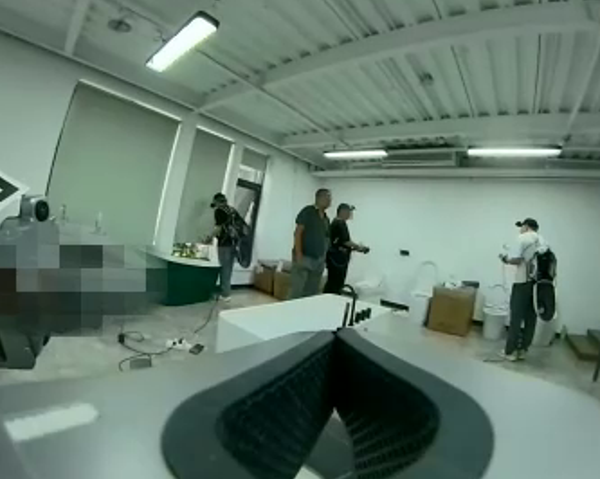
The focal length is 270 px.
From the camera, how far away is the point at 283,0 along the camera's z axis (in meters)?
1.688

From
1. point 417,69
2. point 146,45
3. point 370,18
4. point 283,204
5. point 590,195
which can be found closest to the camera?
point 370,18

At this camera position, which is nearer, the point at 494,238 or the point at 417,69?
the point at 417,69

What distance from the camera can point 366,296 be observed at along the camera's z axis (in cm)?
477.7

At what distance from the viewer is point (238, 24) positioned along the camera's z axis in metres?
2.043

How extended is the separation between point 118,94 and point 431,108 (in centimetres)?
429.4

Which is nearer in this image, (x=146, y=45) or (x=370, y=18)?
(x=370, y=18)

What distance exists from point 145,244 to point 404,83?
167.88 inches

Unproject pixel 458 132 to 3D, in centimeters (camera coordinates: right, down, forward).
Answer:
(204.7, -136.7, 297.8)

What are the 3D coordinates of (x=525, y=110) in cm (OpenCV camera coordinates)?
(267.1, -148.7, 235.4)

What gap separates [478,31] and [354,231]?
4.561m

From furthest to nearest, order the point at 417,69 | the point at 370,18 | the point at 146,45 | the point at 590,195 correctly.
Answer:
the point at 590,195 → the point at 146,45 → the point at 417,69 → the point at 370,18

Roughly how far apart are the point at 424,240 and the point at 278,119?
3.412m

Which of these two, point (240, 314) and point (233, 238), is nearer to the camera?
point (240, 314)

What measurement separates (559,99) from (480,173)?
77.38 inches

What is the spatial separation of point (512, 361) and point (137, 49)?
19.163 feet

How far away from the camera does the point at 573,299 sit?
3.011 m

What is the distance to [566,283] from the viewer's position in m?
3.101

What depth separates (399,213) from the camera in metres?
5.066

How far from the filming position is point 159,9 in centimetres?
188.3

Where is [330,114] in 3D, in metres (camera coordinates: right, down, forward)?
(0.429, -1.859, 3.753)

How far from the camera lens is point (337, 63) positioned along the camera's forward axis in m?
2.139

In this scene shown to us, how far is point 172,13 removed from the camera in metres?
1.939
